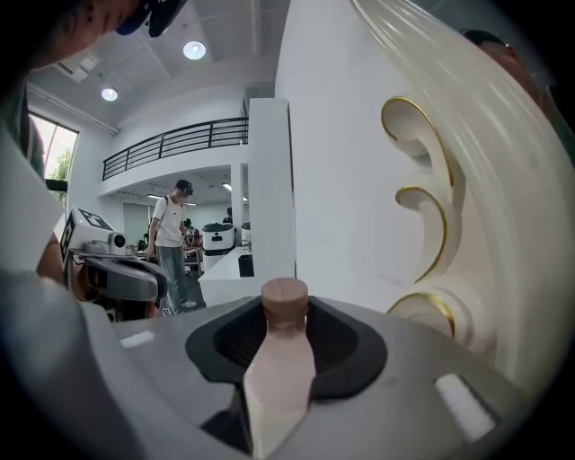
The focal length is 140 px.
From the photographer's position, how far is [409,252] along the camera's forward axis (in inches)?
3.50

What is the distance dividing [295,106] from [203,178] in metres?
3.52

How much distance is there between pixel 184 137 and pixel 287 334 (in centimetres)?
424.9

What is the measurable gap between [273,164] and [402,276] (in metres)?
0.75

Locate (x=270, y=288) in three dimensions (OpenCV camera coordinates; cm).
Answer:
(-1.4, 4.7, 10.1)

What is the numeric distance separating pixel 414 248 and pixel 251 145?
833 millimetres

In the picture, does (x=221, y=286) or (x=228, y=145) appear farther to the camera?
(x=228, y=145)

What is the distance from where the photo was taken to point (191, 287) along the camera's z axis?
6.590ft

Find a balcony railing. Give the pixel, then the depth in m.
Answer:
(175, 145), 2.502 m

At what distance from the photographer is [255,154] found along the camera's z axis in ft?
2.27

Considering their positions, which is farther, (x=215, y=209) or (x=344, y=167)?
(x=215, y=209)

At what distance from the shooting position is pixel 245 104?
3008 millimetres

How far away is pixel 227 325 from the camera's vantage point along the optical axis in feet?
0.19

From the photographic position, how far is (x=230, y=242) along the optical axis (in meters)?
2.07

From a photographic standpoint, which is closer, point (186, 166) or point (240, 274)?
point (240, 274)

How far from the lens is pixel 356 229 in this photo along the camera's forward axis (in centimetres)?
18.0

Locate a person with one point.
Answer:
(171, 242)

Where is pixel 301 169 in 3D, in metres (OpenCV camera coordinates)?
(0.053, -0.244, 0.531)

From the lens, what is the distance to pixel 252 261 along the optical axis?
29.71 inches
